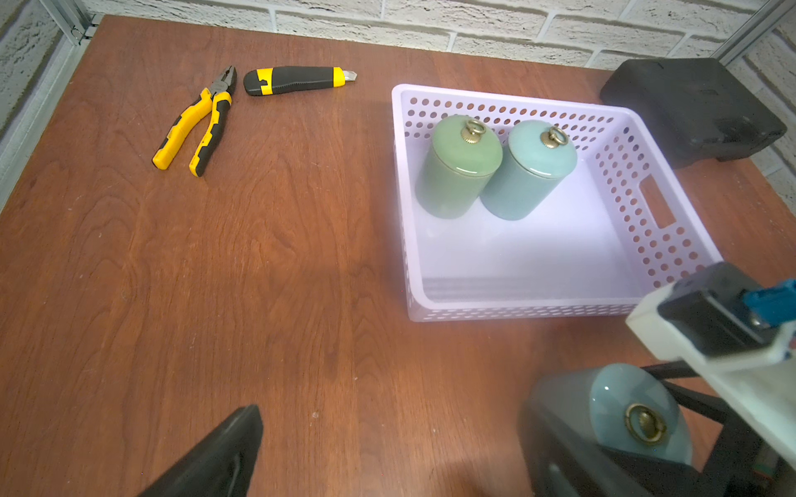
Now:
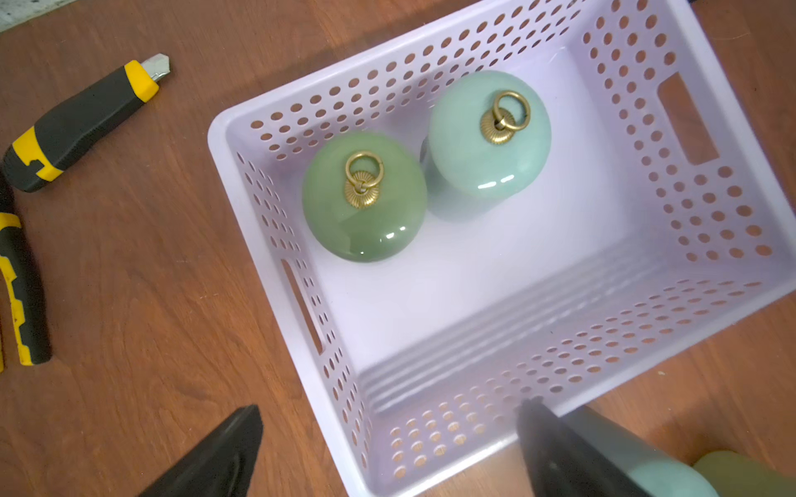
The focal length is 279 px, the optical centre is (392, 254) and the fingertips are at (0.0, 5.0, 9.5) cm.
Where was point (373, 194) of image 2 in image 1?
[477, 138]
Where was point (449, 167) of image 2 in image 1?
[518, 150]
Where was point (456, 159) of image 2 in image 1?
[523, 147]
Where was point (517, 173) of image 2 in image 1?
[555, 164]
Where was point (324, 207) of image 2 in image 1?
[447, 134]
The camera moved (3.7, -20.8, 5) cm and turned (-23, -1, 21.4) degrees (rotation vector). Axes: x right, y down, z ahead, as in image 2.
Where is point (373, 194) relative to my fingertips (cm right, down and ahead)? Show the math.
Same point in image 1: (477, 138)
Lens distortion: small
With the camera's turn undone = (477, 138) rotated by (23, 1, -21.4) degrees = (422, -67)
Shift in y = -67 - 194 = -261 px
Pixels from centre = -67 - 254 = -321 px
Depth = (focal length * move down - pixels from centre * move ahead) / shift = (279 * (-20.8) - (-321) * 5) / (-261) = (-5803.2 - (-1605)) / (-261) = -4198.2 / (-261) = 16.1 cm
Right of the camera ~ -1.1 cm
Down from the camera ~ -3.3 cm
From the fingertips = (right, down, depth) - fingertips = (-1.1, -3.3, 16.1) - (0.0, 5.0, 9.5) = (-1.1, -8.3, 6.6) cm
If I closed now, would that point be between the fingertips? no
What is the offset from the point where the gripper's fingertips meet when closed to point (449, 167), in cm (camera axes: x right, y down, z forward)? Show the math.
Same point in image 1: (518, 150)
Lens distortion: small
With the camera's turn undone = (518, 150) rotated by (23, 1, -21.4) degrees = (479, -71)
Shift in y = -71 - 167 = -238 px
Pixels from centre = -71 - 254 = -325 px
Depth = (focal length * move down - pixels from centre * move ahead) / shift = (279 * (-20.8) - (-325) * 5) / (-238) = (-5803.2 - (-1625)) / (-238) = -4178.2 / (-238) = 17.6 cm
Right of the camera ~ 3.6 cm
Down from the camera ~ -5.2 cm
From the fingertips = (right, down, depth) - fingertips = (3.6, -5.2, 17.6) - (0.0, 5.0, 9.5) = (3.6, -10.2, 8.1) cm
If I closed now, would that point be between the fingertips? no
